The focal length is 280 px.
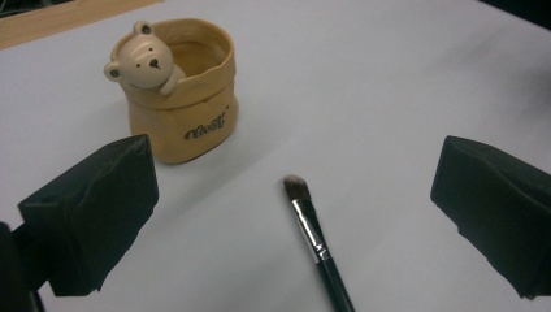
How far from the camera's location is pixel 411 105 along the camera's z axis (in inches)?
11.39

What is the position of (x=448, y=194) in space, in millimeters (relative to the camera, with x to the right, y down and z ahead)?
(45, 10, 73)

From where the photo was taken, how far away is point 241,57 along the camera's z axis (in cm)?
30.7

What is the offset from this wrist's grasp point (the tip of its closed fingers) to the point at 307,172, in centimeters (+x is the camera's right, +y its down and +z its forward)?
(1.6, 1.1, 11.8)

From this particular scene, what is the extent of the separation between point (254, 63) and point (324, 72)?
0.252ft

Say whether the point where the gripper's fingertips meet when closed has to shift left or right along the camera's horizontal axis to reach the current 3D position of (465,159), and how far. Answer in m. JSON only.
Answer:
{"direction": "right", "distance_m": 0.035}

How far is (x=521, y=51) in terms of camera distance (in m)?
0.368

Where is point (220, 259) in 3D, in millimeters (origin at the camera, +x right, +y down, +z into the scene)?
(-36, 67, 183)

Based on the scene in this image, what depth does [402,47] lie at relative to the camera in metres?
0.350

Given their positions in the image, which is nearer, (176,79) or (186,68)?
(176,79)

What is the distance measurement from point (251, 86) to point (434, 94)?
198mm

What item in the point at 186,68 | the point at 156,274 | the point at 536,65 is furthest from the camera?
the point at 536,65

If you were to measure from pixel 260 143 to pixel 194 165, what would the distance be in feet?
0.189

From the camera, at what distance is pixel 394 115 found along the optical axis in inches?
10.96

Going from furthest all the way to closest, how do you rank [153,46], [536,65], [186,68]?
1. [536,65]
2. [186,68]
3. [153,46]

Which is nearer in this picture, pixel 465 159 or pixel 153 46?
pixel 465 159

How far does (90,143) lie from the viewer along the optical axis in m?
0.226

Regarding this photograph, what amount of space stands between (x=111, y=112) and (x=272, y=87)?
0.149m

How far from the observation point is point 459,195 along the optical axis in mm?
70

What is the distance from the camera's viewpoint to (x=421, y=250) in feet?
0.657

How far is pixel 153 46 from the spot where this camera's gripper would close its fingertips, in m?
0.099

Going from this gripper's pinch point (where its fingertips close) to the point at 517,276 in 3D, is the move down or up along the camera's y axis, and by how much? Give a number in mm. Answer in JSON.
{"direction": "down", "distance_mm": 24}

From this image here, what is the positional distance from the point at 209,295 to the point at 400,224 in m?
0.144

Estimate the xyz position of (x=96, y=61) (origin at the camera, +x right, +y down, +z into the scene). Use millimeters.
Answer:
(-180, -95, 282)

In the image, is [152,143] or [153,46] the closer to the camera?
[153,46]

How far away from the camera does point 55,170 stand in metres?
0.208

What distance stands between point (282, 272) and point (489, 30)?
441 mm
